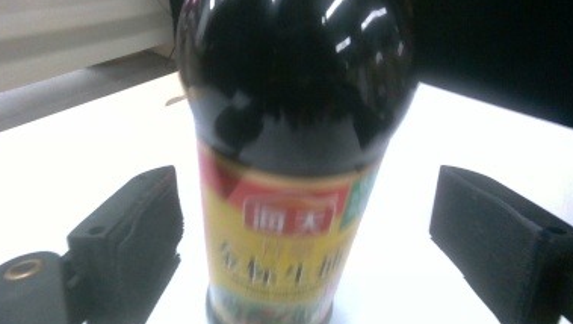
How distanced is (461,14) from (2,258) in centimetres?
65.0

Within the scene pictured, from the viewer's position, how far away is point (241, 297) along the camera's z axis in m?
0.122

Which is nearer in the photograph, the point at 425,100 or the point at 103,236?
the point at 103,236

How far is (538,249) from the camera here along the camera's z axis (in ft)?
0.217

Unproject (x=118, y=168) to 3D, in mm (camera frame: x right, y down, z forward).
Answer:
(-142, 6, 271)

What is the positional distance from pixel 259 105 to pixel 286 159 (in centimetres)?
1.5

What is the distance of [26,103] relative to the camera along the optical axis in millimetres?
1492

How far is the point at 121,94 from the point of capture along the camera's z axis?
410 millimetres

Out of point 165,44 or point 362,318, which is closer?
point 362,318

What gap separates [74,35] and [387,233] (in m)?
1.490

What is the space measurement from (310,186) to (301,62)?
0.104 feet

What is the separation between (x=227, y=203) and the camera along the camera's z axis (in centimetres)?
9.4

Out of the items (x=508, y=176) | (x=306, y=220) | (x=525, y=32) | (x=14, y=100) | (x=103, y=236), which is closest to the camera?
(x=103, y=236)

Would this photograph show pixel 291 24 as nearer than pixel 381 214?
Yes

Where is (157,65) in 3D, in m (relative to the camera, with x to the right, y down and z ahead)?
(-0.767, -0.573, 1.927)

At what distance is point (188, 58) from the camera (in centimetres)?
7.7

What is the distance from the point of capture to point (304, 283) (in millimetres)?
114

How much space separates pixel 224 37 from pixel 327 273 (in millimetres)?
86

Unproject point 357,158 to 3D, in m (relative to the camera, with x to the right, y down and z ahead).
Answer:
(0.018, -0.001, 0.083)

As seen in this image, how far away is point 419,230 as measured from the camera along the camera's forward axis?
250 millimetres

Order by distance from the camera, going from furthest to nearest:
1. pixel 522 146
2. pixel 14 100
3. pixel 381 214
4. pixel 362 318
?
pixel 14 100
pixel 522 146
pixel 381 214
pixel 362 318

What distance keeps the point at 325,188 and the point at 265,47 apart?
39 millimetres

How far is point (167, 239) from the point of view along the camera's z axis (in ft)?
0.276
